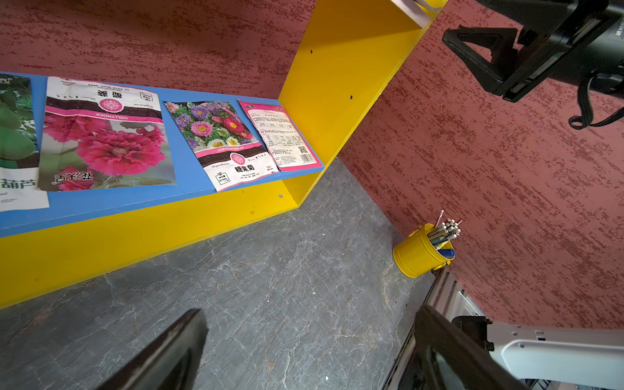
Question: how far left or right do the fingers have to go to be in line with the blue board near (74,206)
(in inches)
Answer: left: 8.8

Question: does the pink hollyhock bag near (105,147) fall within 5 in of gripper tips
Reply YES or NO.
Answer: NO

Question: From the fingertips, how far forward (along the gripper axis) is the blue board near (74,206), in inches? Just the number.
Answer: 4.6

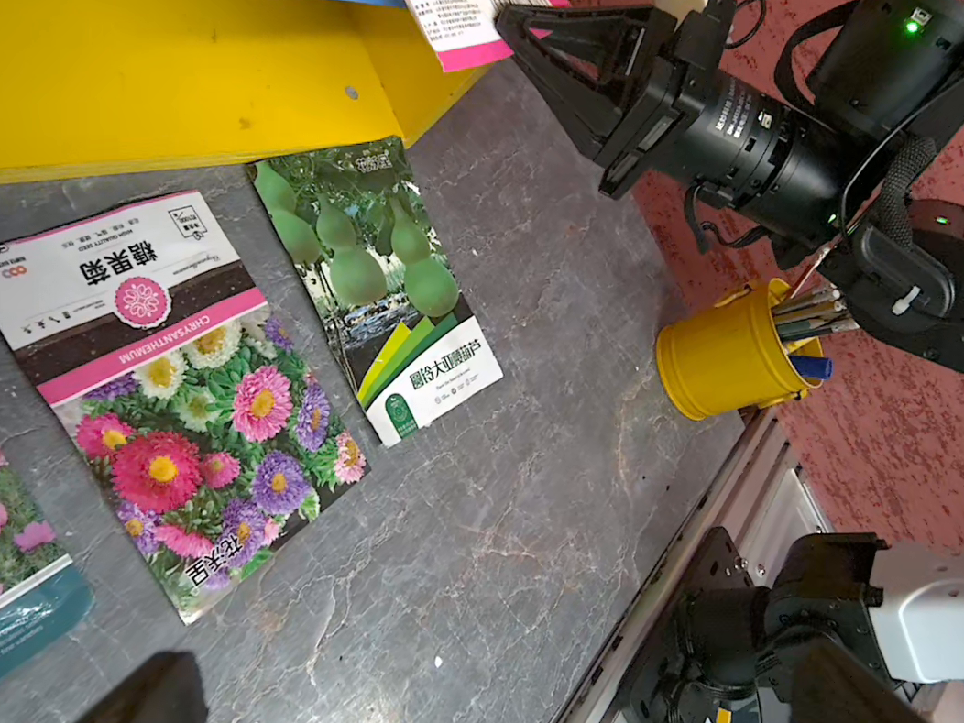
Question: how far left or right do the fingers have to go to be in line with the aster bag near (144,333)
(in inches)
Answer: left: 6.5

Question: From the fingertips, how far forward (along the gripper axis) is the aster bag near (144,333), in inches? Just the number.
Answer: 7.8

